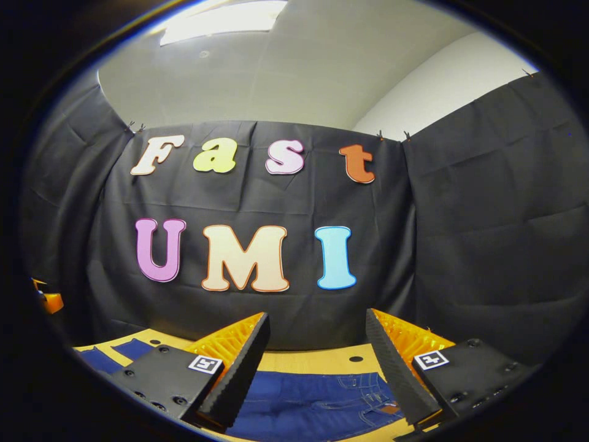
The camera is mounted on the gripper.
the spot at [477, 208]-the spot at [438, 281] closer to camera	The spot at [477, 208].
camera range to the spot at [304, 236]	74.0 cm.
dist the spot at [477, 208] to the spot at [438, 281]	41.9 cm.
measured depth of the spot at [173, 167]	69.3 cm.
farther from viewpoint the spot at [363, 285] vs the spot at [196, 281]	The spot at [363, 285].
spatial distance the spot at [304, 236] to the spot at [363, 285]	34.2 cm.
viewer distance to the spot at [469, 170]	56.8 cm.
the spot at [196, 281] → the spot at [173, 167] length	52.9 cm.
